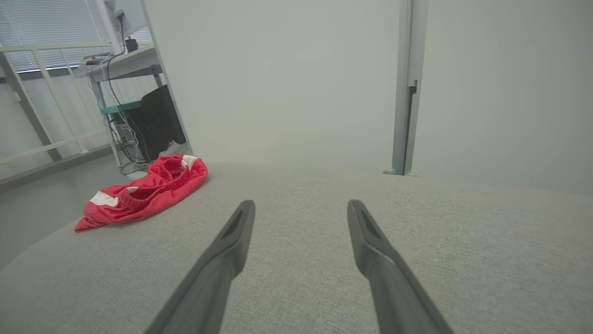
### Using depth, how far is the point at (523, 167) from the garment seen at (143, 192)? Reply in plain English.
The straight-line distance between the point at (523, 167) and the garment seen at (143, 192) is 865 millimeters.

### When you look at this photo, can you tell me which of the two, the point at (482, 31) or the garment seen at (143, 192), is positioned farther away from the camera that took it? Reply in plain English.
Of the point at (482, 31) and the garment seen at (143, 192), the one with the larger depth is the point at (482, 31).

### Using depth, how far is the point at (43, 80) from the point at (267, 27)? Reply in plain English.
The distance separating the point at (43, 80) and the point at (267, 27) is roughly 2673 millimeters.

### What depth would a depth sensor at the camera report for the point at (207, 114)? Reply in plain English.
The point at (207, 114) appears at a camera distance of 1023 millimeters.

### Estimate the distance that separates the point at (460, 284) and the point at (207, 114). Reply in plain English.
distance from the point at (460, 284) to the point at (207, 114) is roughly 1067 millimeters

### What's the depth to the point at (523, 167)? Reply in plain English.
The point at (523, 167) lies at roughly 558 millimeters from the camera.

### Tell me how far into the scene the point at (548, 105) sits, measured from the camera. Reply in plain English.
In this image, the depth of the point at (548, 105) is roughly 485 millimeters.

